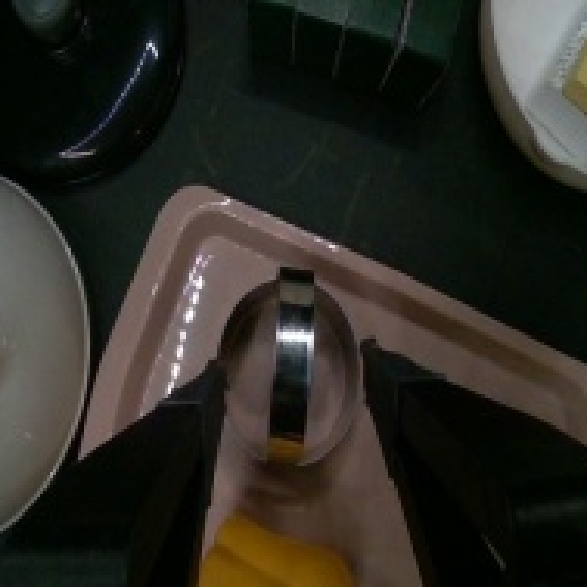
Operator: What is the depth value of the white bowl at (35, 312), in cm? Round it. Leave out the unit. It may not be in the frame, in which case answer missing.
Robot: 18
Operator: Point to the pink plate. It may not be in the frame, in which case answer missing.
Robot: (517, 383)
